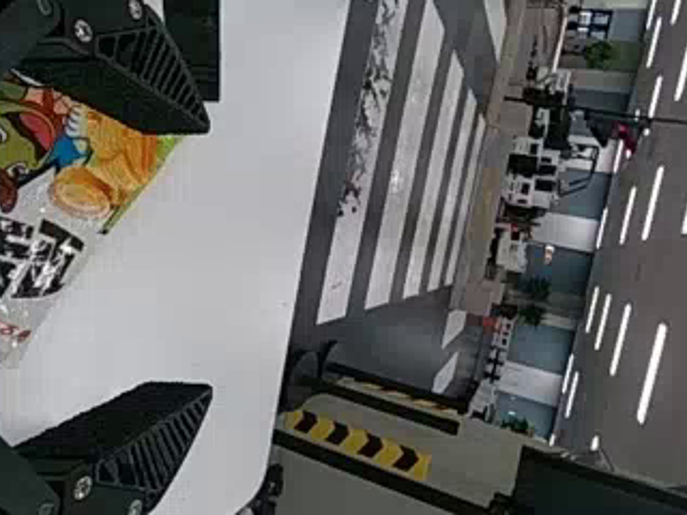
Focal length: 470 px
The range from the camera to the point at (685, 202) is 5653 mm.
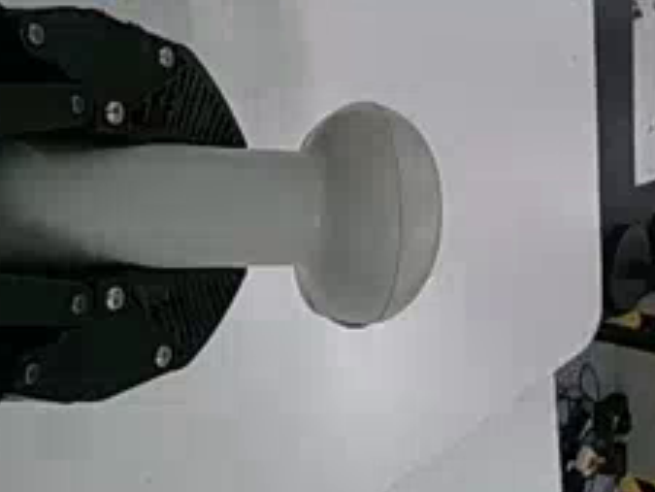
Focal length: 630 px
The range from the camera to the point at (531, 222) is 491 mm.
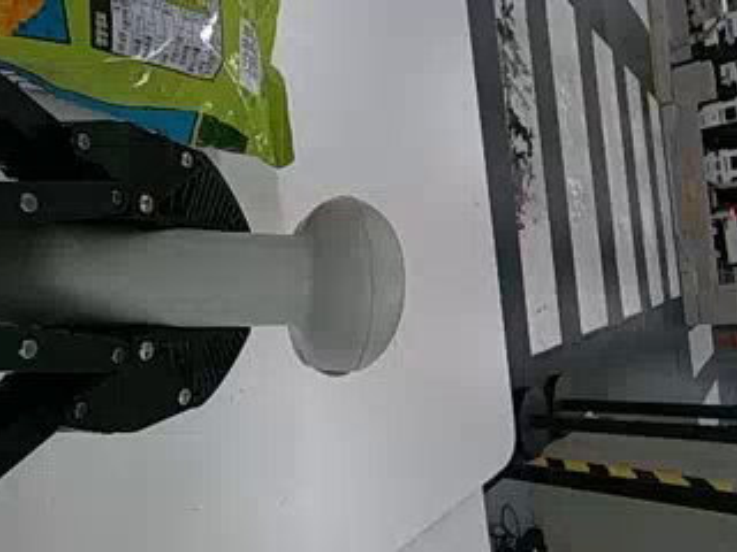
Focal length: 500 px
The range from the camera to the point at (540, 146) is 2707 mm.
